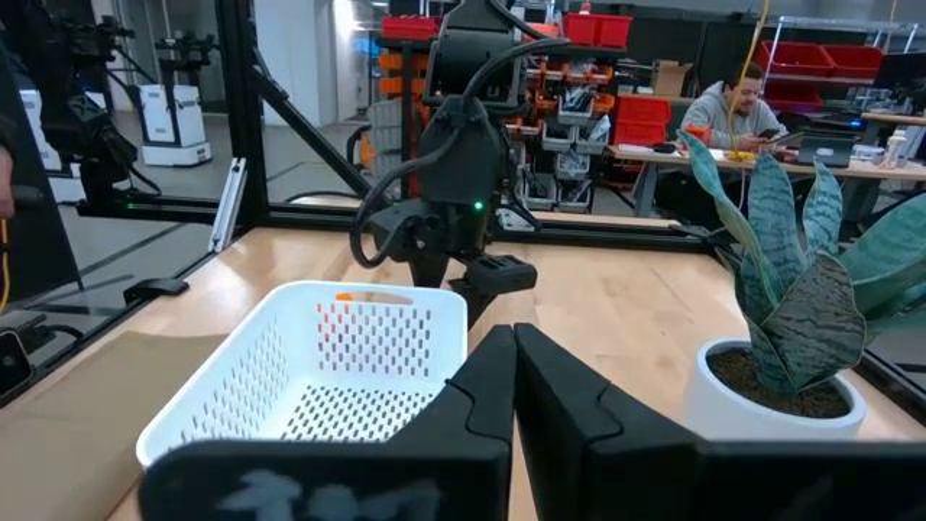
gripper close to the container at (x=342, y=353): should it move right or left to back off?
right
would the container at (x=342, y=353) travel farther from the camera or closer to it on its way to the potted plant at (x=825, y=297)?
closer
Against the container at (x=342, y=353), is the potted plant at (x=825, y=297) positioned right or left in this shot?
right
Hey, if I want the gripper to keep clear of the container at (x=342, y=353), should it head down or up in the picture?
up
